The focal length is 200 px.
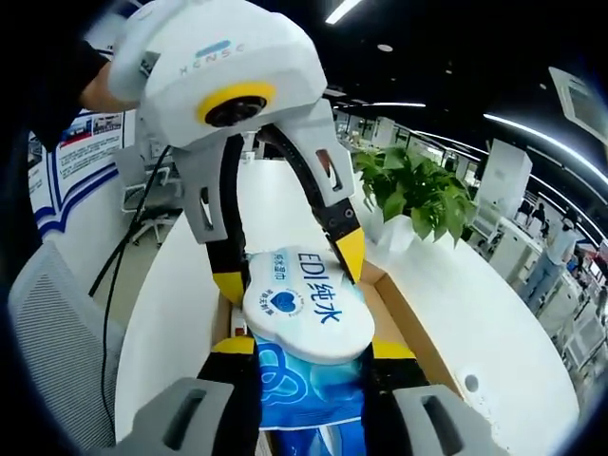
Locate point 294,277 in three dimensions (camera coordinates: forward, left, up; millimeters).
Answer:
(127, 12, -22)

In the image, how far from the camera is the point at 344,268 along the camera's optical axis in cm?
13.8

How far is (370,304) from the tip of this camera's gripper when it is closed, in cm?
24.8

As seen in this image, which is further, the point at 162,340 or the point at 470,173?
the point at 470,173

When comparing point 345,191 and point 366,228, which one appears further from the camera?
point 366,228

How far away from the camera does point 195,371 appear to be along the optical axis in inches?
8.04

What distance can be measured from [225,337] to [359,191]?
995 millimetres

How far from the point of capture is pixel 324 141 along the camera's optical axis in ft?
0.334

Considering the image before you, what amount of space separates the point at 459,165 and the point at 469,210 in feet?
19.781

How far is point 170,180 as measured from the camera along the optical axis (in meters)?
1.763

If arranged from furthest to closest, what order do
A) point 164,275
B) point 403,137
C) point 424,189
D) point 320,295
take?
1. point 403,137
2. point 424,189
3. point 164,275
4. point 320,295

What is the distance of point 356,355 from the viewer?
84mm

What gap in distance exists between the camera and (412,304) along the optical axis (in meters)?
0.398

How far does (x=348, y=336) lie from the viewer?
8.9cm

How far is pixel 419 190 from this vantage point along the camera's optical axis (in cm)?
43.5

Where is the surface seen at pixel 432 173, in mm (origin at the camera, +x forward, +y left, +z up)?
(414, -296, 177)

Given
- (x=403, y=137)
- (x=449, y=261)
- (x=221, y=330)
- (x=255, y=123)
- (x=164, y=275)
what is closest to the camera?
(x=255, y=123)

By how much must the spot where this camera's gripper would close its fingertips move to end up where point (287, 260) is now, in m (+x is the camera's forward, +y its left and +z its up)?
(0.015, 0.030, 0.044)

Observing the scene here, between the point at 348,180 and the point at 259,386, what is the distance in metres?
0.118

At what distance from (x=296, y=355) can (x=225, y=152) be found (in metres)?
0.115

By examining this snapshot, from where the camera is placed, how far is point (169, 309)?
0.276 metres

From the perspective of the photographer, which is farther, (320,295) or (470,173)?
(470,173)

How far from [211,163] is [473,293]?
0.687 m

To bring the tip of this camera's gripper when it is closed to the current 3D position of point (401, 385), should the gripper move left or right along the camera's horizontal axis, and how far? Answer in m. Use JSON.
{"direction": "right", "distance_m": 0.022}

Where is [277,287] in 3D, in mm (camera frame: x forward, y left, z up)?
(117, 21, -26)

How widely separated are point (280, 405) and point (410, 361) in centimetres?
6.3

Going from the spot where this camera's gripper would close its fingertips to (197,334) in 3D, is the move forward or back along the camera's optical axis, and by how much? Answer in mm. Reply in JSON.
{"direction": "forward", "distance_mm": 128}
